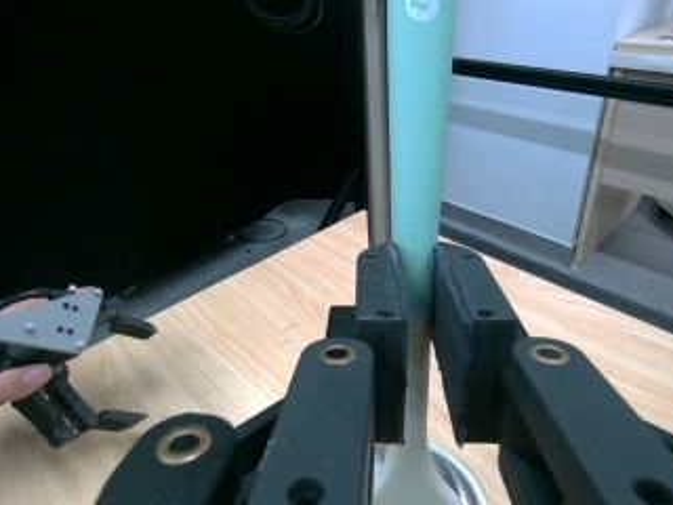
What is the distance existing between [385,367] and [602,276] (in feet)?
5.74

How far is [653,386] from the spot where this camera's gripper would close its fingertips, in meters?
0.45

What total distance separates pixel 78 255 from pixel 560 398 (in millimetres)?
1655

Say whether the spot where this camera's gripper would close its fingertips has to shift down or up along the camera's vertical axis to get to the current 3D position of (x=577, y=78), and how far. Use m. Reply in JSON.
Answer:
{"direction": "up", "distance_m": 0.423}

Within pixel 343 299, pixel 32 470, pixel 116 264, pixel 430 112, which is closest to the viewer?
pixel 430 112

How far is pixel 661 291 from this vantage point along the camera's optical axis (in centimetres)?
145.5

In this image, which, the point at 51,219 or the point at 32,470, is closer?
the point at 32,470

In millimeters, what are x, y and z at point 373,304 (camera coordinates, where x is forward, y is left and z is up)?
(80, -7, -9)

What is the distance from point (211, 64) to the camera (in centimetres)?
155.2

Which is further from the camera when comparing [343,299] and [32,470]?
[343,299]

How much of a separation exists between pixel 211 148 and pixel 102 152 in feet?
1.20

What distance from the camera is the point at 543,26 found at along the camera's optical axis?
133.8 cm

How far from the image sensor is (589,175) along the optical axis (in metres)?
1.43

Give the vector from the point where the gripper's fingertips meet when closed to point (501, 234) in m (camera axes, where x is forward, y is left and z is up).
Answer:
(1.684, -0.649, 0.079)

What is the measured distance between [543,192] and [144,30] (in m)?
1.39

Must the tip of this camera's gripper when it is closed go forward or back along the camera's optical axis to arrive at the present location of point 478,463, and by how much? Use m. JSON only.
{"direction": "forward", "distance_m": 0.272}

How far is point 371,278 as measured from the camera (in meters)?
0.09

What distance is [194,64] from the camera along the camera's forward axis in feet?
4.97

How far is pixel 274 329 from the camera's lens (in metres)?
0.56

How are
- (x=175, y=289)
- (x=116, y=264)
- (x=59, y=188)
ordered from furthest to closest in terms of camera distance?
(x=175, y=289)
(x=116, y=264)
(x=59, y=188)

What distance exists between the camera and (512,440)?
2.80 inches

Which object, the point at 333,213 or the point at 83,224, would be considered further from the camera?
the point at 333,213

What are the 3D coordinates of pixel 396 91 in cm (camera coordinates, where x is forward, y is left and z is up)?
(8.5, -1.1, 3.0)

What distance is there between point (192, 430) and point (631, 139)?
5.216ft

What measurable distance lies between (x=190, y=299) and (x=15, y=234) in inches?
39.87

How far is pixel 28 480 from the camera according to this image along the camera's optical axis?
42.6cm

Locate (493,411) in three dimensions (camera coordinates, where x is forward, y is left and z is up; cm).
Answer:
(7.8, -2.7, -2.8)
